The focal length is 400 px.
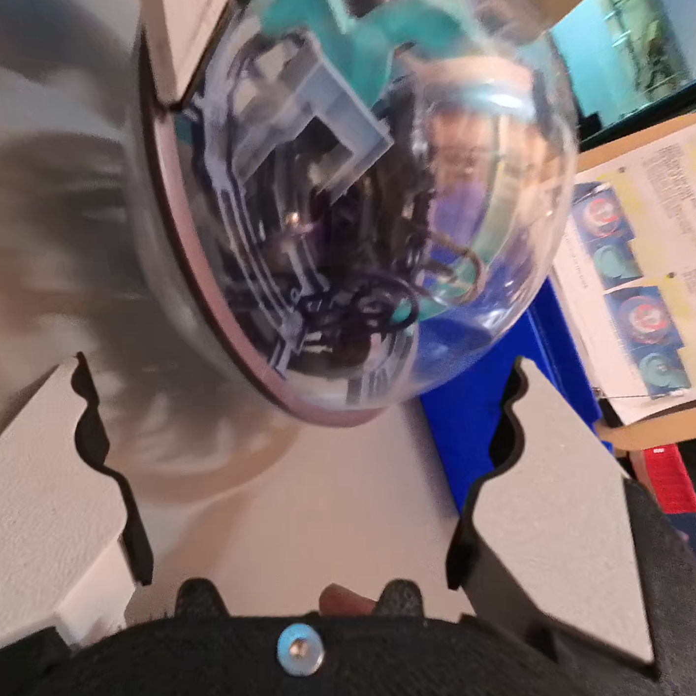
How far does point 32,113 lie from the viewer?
0.15 meters

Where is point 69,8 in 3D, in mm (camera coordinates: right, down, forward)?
(-133, -159, 183)

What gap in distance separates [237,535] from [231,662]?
132mm

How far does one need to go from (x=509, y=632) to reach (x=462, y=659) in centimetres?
1.9

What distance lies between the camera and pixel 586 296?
0.49 m

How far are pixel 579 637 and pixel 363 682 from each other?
1.28 inches

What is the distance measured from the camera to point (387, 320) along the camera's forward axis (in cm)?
10.9

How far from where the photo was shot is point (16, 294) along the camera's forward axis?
0.12 m

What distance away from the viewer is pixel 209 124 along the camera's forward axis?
3.68 inches

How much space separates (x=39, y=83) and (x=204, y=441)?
0.17m

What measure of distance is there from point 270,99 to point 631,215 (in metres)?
0.53

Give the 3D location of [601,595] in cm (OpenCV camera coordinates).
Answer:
(3.7, 3.8, 6.2)

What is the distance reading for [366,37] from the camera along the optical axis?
0.317 ft

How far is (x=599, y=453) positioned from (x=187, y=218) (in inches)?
4.10

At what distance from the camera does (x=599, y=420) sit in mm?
480

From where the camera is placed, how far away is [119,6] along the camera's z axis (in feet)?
0.69

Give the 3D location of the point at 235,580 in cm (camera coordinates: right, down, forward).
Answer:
(-4.9, 9.9, 15.5)

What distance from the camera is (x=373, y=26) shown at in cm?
9.7
